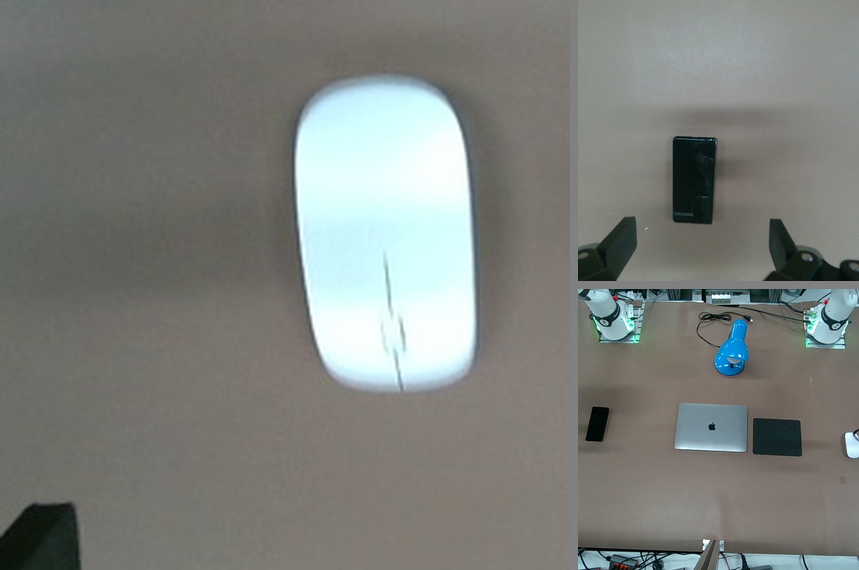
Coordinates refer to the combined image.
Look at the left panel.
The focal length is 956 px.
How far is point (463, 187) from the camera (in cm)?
31.9
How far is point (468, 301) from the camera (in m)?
0.33
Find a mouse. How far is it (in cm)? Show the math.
Pixel: (386, 234)
Opposite edges: (299, 240), (473, 228)
Size in pixels = sqrt((473 - 299)^2 + (240 - 228)^2) = 174 px
Actual size: about 5.9 cm
Distance = focal length * actual size / size in pixels = 956 * 5.9 / 174 = 32.4 cm
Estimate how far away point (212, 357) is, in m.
0.35
